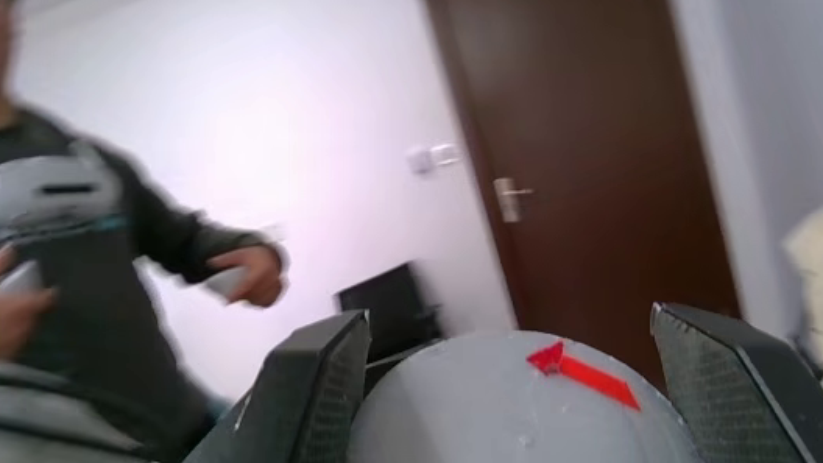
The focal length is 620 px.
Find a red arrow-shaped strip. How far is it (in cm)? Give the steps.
Pixel: (554, 362)
Edge pixels: (542, 350), (635, 409)
Span in the image = sqrt((635 - 542)**2 + (409 - 350)**2) = 110 px
Actual span ~ 1.6 cm
Distance = focal length * actual span / span in the image = 620 * 1.6 / 110 = 9.0 cm
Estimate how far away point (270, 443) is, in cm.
6.4
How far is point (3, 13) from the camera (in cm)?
83.0
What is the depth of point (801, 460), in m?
0.061
